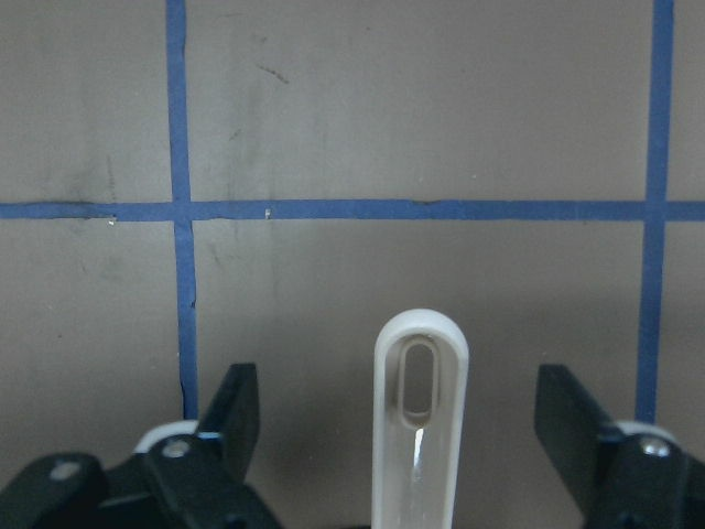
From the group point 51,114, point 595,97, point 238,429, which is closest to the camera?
point 238,429

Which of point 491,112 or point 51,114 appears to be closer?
point 491,112

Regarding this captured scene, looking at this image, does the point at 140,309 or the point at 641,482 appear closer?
the point at 641,482

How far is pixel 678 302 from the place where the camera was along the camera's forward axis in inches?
9.66

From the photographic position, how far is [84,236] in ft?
0.890

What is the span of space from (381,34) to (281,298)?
0.462 feet

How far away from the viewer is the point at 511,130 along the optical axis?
0.247m

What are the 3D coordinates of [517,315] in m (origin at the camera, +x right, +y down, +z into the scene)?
(0.079, 0.026, 0.253)

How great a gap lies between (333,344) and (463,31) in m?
0.168

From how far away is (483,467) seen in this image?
26.0 centimetres

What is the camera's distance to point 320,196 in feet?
0.847

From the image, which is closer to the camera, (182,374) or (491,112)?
(491,112)

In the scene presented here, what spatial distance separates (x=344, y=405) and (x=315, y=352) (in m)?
0.031

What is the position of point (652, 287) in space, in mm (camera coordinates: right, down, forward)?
(143, 12, 246)

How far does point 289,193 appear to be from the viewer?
25.9 cm

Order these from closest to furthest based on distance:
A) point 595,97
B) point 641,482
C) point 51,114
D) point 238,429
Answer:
point 641,482
point 238,429
point 595,97
point 51,114

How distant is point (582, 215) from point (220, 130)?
7.27 inches

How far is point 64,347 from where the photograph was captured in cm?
27.6

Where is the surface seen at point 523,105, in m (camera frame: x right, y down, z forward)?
(0.080, -0.076, 0.246)

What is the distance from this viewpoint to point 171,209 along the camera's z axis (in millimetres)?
266

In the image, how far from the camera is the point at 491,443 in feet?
0.849

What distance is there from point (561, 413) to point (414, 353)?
0.127 metres

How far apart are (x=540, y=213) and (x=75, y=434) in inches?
10.75
